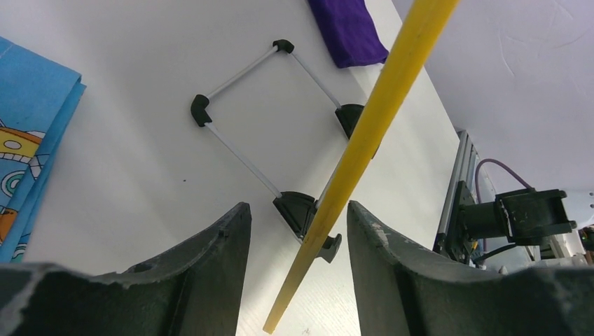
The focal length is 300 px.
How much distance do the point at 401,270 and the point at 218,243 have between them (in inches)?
2.09

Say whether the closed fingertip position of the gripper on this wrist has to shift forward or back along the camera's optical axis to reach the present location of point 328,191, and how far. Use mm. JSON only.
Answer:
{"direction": "back", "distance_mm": 64}

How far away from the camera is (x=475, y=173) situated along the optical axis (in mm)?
690

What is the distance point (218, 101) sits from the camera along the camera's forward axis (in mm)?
252

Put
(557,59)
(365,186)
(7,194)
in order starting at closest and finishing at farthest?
(7,194), (365,186), (557,59)

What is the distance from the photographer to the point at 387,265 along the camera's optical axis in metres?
0.077

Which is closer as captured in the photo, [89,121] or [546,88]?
[89,121]

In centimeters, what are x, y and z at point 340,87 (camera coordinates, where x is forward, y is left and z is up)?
(39.4, -5.1, 10.7)

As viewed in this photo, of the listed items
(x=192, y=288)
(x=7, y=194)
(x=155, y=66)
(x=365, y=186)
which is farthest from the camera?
(x=365, y=186)

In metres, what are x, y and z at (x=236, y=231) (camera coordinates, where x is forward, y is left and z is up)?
(0.109, 0.023, -0.022)

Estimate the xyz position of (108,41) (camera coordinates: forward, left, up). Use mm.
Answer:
(201, 129, 85)

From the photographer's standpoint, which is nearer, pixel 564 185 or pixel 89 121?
pixel 89 121

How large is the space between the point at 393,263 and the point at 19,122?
184 millimetres

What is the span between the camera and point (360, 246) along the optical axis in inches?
4.30

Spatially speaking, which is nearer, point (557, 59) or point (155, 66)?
point (155, 66)

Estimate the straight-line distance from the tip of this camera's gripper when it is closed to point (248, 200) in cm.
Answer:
10.6

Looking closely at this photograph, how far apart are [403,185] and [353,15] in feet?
0.853

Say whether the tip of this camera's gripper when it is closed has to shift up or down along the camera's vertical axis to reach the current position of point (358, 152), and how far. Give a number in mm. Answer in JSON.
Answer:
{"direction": "up", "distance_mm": 22}

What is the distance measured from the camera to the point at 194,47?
9.78 inches

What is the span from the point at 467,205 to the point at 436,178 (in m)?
0.106

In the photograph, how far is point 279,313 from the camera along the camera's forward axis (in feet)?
0.510

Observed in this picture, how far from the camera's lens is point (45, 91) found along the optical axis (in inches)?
6.16

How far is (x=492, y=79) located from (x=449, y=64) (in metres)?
0.098

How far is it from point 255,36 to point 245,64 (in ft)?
0.135

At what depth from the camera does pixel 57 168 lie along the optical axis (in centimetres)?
16.3

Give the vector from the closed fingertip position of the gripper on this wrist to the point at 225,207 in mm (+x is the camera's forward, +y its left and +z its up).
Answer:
(81, 56, -11)

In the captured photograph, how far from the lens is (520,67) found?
64.2cm
